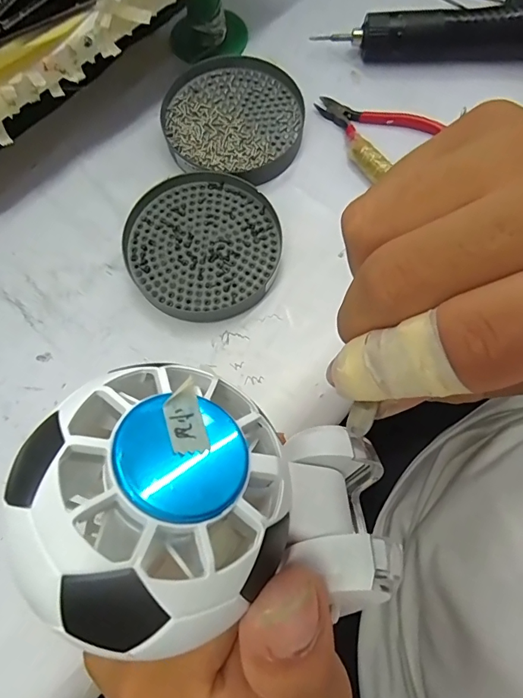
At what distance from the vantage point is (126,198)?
0.345 metres

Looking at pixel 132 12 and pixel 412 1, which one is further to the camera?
pixel 412 1

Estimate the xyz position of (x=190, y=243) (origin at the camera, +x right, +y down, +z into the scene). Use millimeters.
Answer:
(-53, -78, 320)

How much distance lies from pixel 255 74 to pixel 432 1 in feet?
0.654

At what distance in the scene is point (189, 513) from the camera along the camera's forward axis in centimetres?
8.0

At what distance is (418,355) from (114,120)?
14.15 inches

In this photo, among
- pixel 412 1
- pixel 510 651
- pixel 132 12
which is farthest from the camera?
pixel 412 1

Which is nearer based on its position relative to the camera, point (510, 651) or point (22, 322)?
point (510, 651)

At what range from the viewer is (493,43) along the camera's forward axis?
14.24 inches

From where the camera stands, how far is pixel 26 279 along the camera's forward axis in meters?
0.322

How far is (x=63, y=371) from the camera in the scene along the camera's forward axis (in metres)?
0.303

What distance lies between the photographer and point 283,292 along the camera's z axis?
0.319 metres

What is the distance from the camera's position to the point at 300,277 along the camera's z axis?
0.324 metres

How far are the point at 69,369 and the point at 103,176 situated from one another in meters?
0.160

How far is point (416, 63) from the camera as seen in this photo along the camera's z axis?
0.374 m

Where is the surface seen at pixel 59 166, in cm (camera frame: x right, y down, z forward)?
(-16.3, -14.7, 34.7)

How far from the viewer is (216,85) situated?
0.361 m

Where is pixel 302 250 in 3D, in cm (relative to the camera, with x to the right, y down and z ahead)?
(3.1, -7.6, 33.2)

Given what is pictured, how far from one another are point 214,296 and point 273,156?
0.420 feet

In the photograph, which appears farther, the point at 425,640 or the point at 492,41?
the point at 492,41

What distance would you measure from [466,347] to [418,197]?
4.4 cm

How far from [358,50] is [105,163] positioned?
0.778 ft

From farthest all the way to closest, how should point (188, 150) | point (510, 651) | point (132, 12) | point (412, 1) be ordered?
1. point (412, 1)
2. point (188, 150)
3. point (132, 12)
4. point (510, 651)
